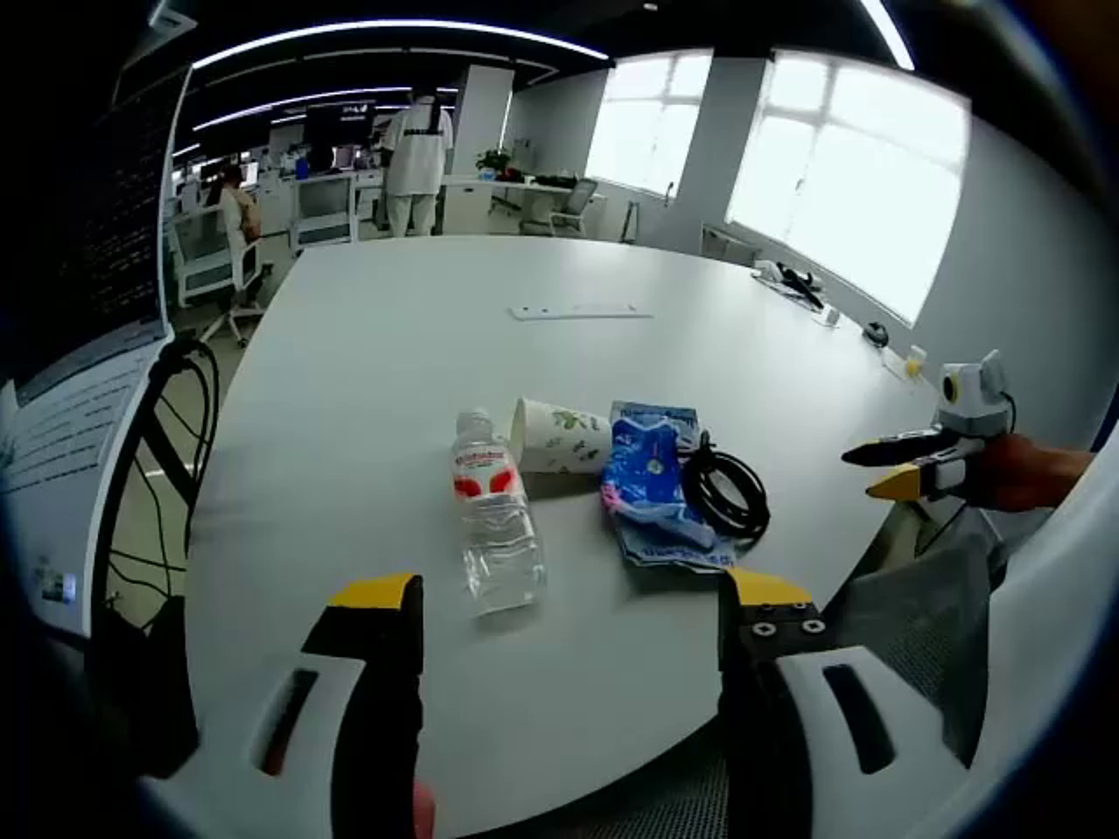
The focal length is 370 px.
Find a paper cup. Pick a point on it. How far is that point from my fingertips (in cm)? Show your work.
Where the fingertips would meet: at (563, 559), depth ≈ 12.4 cm
Paper cup: at (553, 437), depth ≈ 29.8 cm
Forward = object depth - fingertip depth = 29.8 - 12.4 = 17.4 cm
Right of the fingertips ≈ -1.2 cm
Down from the fingertips ≈ -3.4 cm
Total distance = sqrt(forward^2 + right^2 + down^2) = sqrt(17.4^2 + (-1.2)^2 + (-3.4)^2) = 17.8 cm
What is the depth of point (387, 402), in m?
0.370
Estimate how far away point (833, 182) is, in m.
1.716
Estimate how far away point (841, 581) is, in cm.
28.6
